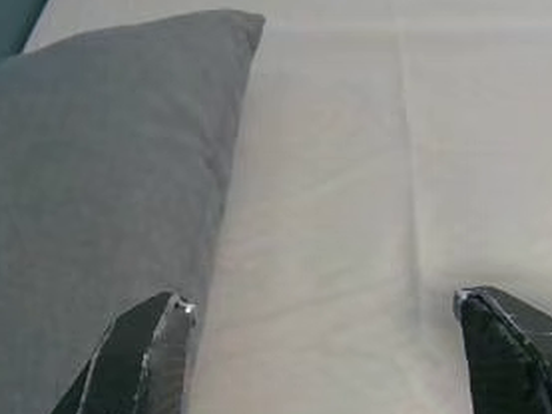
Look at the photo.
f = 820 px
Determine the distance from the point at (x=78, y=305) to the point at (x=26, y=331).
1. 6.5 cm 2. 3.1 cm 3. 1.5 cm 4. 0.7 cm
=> 2. 3.1 cm
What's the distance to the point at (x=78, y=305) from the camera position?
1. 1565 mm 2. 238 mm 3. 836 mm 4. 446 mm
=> 4. 446 mm
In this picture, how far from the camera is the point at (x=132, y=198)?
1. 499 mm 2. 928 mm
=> 1. 499 mm
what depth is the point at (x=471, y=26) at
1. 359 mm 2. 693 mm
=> 2. 693 mm
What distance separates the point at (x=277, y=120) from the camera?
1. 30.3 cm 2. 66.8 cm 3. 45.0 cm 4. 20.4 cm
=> 2. 66.8 cm
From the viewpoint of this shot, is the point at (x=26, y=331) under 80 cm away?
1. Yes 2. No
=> 1. Yes
